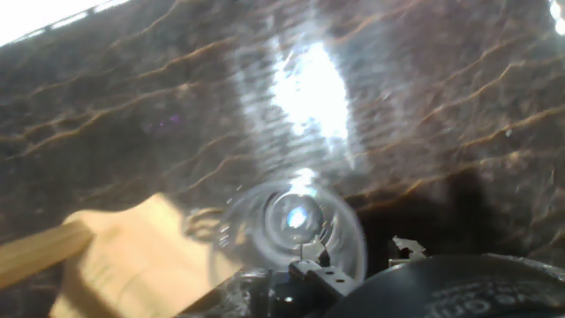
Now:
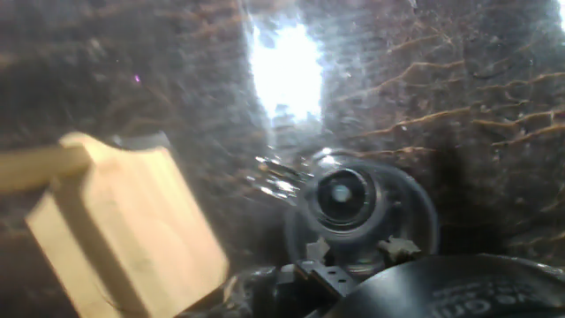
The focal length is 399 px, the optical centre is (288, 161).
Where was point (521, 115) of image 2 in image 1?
out of view
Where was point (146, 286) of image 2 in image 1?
out of view
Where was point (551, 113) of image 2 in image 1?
out of view
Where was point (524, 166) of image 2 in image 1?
out of view
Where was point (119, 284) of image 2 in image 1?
out of view
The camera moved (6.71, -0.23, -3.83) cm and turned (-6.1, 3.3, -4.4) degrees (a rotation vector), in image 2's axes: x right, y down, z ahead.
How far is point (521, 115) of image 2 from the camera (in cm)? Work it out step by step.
Same point in image 1: out of view, so can't triangulate
Depth by eye ≈ 35.8 cm
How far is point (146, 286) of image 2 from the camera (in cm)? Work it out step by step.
Same point in image 1: out of view, so can't triangulate
Depth by eye ≈ 38.6 cm
